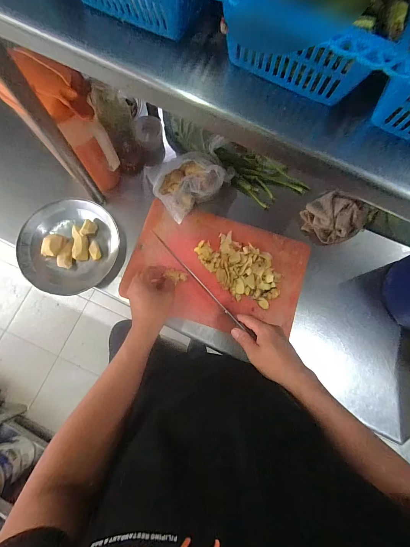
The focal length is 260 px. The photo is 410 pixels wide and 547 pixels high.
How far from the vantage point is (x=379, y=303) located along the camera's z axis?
0.553 meters

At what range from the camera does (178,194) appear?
0.548m

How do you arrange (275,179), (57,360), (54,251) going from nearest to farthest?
1. (54,251)
2. (275,179)
3. (57,360)

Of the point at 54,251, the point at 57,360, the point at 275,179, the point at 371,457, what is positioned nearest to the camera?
the point at 371,457

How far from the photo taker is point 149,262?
0.553 metres

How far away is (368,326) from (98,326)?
114.5cm

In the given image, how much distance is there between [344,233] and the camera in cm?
56.2

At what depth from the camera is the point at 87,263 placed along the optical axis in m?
0.549

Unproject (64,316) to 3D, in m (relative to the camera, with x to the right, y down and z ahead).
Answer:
(-0.684, 0.208, 1.276)

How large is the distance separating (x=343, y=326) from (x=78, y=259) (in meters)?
0.568

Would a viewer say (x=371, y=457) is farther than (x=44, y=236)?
No

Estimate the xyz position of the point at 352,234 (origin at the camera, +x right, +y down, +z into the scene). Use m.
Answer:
(0.316, -0.084, 0.561)

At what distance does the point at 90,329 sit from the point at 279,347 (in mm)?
1114

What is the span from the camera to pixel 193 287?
0.534m

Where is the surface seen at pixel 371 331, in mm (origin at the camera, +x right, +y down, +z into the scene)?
(346, 119, 543)

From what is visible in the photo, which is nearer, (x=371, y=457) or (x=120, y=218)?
(x=371, y=457)

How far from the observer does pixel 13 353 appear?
122.3 cm

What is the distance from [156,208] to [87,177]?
143mm

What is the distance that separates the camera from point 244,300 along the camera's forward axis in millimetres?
540

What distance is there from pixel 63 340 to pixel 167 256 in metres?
0.985

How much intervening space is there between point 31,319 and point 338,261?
1.351 m

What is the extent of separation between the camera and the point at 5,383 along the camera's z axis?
1.172 meters
